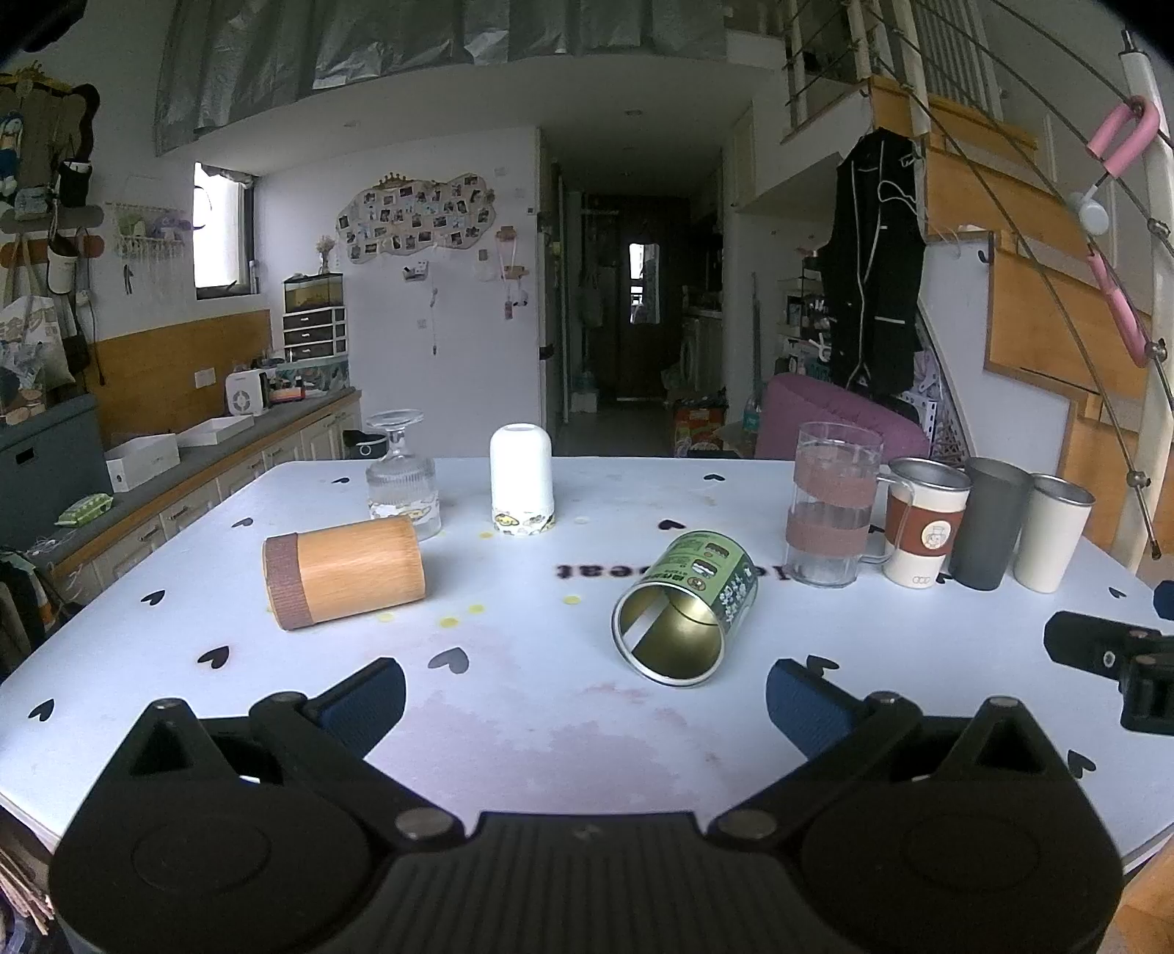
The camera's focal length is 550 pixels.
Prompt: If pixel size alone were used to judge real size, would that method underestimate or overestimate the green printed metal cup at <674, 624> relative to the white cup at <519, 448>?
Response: overestimate

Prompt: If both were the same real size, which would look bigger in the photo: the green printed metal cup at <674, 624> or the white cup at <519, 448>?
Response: the green printed metal cup

